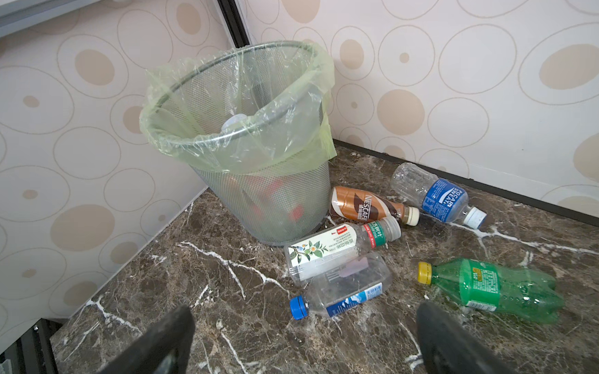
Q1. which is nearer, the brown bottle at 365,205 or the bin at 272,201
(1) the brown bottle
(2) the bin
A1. 2

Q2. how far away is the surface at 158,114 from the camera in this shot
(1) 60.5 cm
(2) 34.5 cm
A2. 2

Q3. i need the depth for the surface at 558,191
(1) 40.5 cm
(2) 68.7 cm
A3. 1

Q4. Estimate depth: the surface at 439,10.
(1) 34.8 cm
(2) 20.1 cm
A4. 1

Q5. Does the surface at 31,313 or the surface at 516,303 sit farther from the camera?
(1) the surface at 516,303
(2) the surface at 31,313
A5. 2

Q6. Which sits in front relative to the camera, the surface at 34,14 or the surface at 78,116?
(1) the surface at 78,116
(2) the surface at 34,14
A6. 2

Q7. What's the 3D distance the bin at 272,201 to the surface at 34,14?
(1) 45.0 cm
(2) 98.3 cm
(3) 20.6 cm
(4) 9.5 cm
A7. 1

